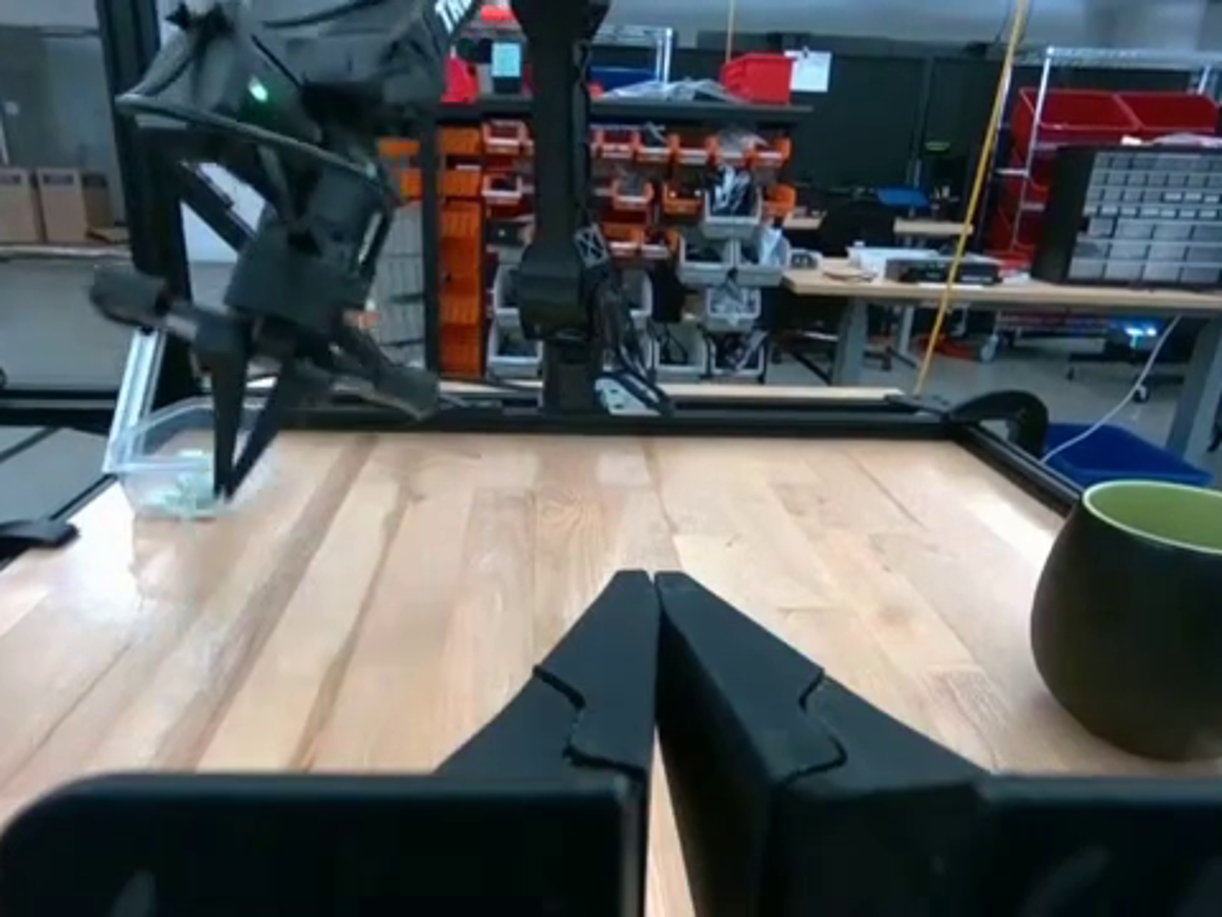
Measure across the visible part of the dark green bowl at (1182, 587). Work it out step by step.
True span ≈ 12.3 cm
Edges: (1144, 755), (1209, 493)
Span in pixels = √((1209 - 1144)² + (755 - 493)²) = 270 px
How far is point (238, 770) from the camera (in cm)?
34.1
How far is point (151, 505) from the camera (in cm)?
56.6
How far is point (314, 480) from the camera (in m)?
0.635
